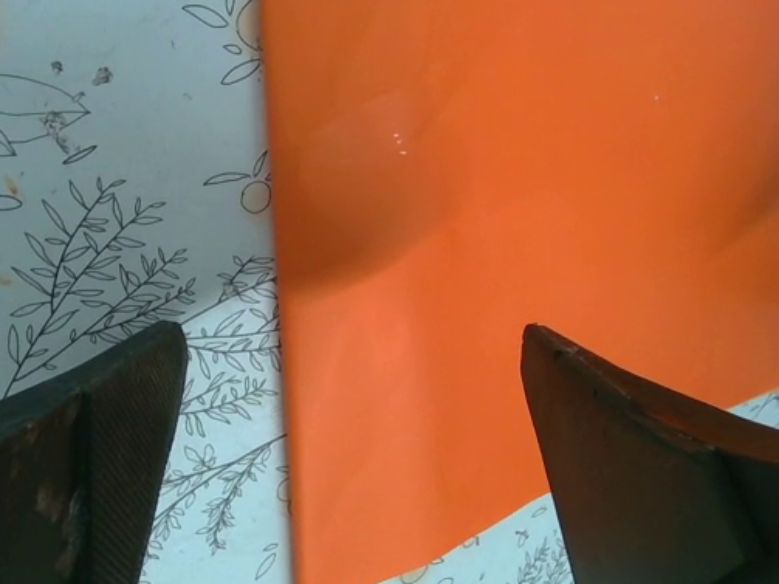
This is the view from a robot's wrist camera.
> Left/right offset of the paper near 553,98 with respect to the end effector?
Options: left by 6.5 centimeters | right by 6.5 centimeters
right by 6.5 centimeters
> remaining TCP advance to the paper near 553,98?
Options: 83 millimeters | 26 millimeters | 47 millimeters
83 millimeters
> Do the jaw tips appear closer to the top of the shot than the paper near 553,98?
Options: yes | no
no
